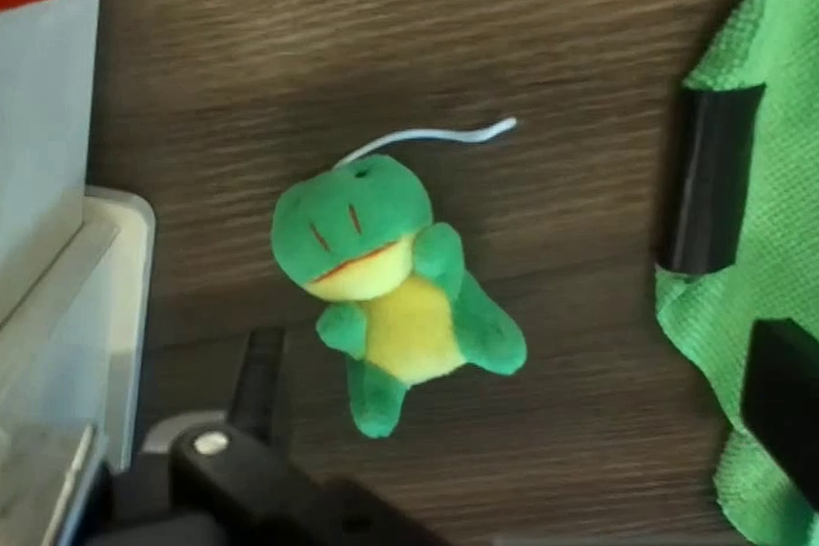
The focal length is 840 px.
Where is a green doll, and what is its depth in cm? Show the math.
Pixel: (411, 320)
Opposite edges: (334, 169), (437, 376)
Apparent span = √((437 - 334)² + (376 - 169)²) = 231 px
Real span ≈ 5.8 cm
Distance = focal length · real span / apparent span = 840 · 5.8 / 231 = 21.1 cm
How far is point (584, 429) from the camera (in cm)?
25.8
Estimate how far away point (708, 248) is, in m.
0.222
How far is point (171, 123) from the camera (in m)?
0.219
